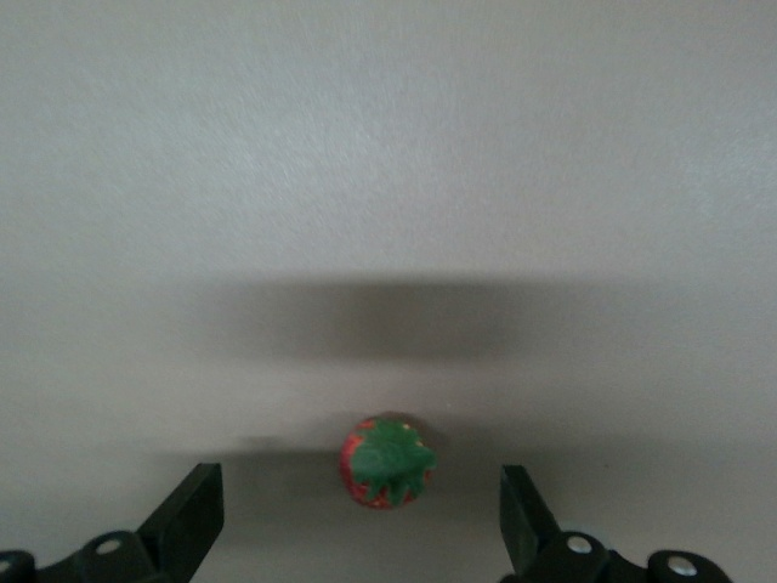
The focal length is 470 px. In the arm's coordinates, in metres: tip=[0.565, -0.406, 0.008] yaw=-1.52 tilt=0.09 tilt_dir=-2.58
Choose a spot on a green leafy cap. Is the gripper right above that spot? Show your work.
Green leafy cap: pixel (386, 463)
Going straight down, the gripper lands at: (362, 474)
Error right in the picture: about 0.008 m
Error up in the picture: about 0.010 m
Picture right, in the arm's axes = (cos(yaw), sin(yaw)) = (cos(-1.52), sin(-1.52)) = (0.051, -0.999)
Picture up, in the arm's axes = (-sin(yaw), cos(yaw)) = (0.999, 0.051)
Move = error right * picture right + error up * picture up = 0.008 * (0.051, -0.999) + 0.010 * (0.999, 0.051) = (0.010, -0.007) m
New position = tip + move = (0.565, -0.406) + (0.010, -0.007) = (0.575, -0.413) m
Distance to move = sqrt(0.010^2 + (-0.007)^2) = 0.012 m
Lined up (within 0.02 m)? 0.012 < 0.02, so yes
